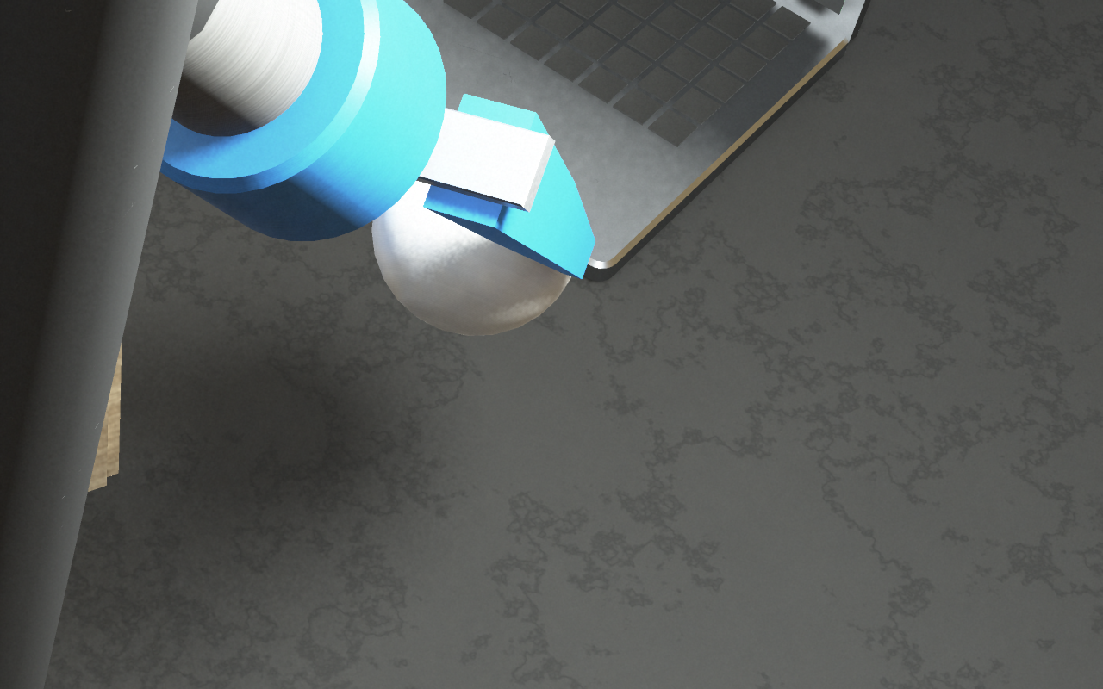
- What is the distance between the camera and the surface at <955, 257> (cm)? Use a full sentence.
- The camera's distance to the surface at <955, 257> comes out to 106.8 cm.
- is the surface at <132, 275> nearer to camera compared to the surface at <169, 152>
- Yes
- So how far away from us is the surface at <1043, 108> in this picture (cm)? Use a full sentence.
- Looking through the camera, the surface at <1043, 108> is about 113.9 cm away.
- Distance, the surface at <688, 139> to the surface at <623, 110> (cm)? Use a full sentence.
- distance from the surface at <688, 139> to the surface at <623, 110> is roughly 3.1 cm
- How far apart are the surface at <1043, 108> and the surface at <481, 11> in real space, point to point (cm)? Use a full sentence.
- Going straight from the surface at <1043, 108> to the surface at <481, 11> covers 26.5 cm.
